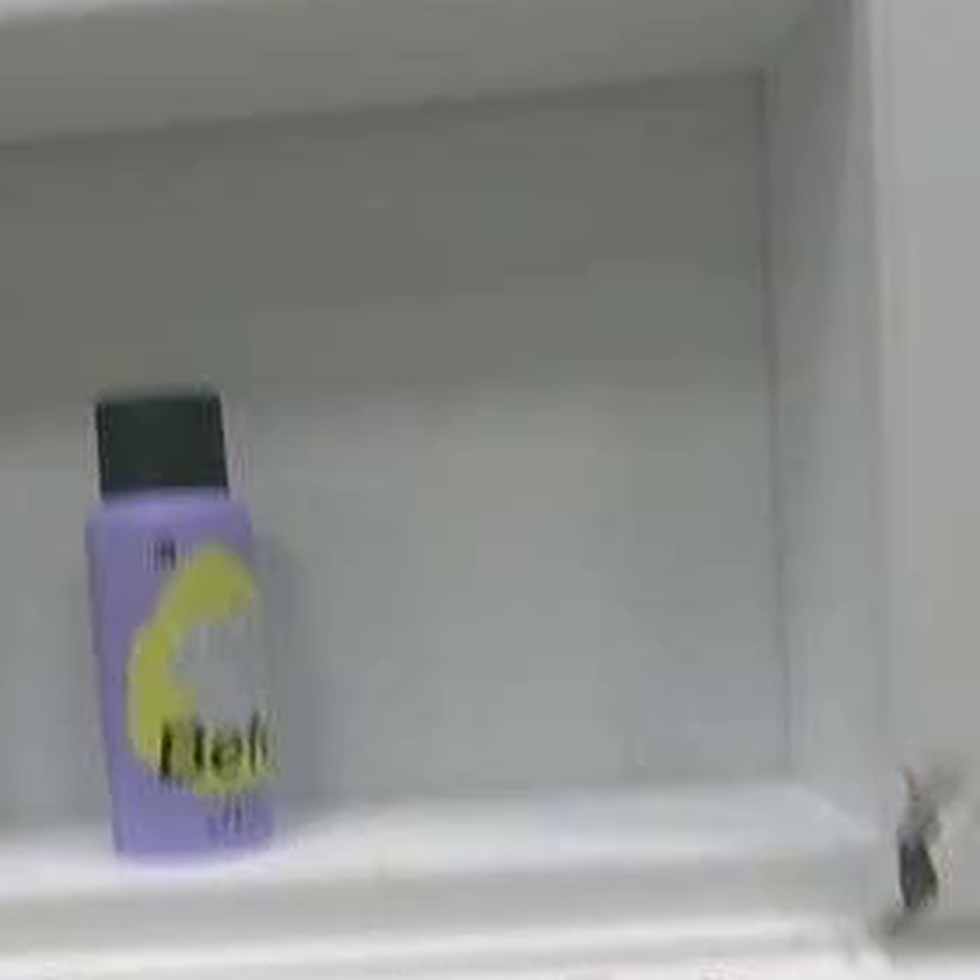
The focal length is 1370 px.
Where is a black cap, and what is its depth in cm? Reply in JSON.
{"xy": [155, 435], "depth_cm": 35.5}
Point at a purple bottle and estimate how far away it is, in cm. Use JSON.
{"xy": [173, 533], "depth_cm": 35.3}
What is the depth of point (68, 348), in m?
0.417
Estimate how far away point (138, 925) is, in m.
0.336
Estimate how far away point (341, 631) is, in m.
0.423
